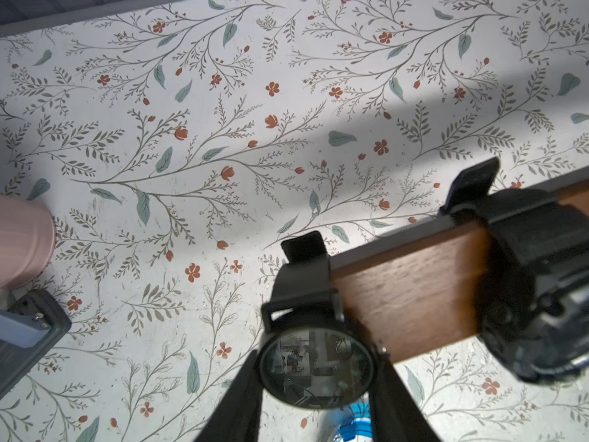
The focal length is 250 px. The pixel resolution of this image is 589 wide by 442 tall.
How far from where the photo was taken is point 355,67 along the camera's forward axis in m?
0.28

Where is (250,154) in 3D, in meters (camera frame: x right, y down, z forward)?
(-0.048, -0.069, 0.278)

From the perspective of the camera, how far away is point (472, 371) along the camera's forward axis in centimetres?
21.4

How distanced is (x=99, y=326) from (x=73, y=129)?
21.8 cm

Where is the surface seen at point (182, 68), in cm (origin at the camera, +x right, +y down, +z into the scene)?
(-13.4, -17.3, 30.9)

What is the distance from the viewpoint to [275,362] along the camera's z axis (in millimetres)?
90

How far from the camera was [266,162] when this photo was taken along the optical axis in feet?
0.90

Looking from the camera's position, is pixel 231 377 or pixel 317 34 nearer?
pixel 231 377

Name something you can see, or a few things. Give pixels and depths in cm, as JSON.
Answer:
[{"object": "chunky watch", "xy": [554, 306], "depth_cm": 7.1}, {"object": "slim black watch", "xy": [316, 367], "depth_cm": 9.1}, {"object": "stand", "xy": [408, 302], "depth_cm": 9.2}]

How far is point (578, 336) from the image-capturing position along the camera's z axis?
76 millimetres

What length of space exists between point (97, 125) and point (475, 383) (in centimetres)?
47.3

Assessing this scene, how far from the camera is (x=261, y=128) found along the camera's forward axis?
28.2 centimetres

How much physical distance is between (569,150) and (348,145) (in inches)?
8.96

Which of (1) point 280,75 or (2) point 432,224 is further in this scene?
(1) point 280,75

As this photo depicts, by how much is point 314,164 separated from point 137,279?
21.6 cm

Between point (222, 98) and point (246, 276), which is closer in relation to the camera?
point (246, 276)

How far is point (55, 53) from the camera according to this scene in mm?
334

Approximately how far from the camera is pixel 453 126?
25.6 cm
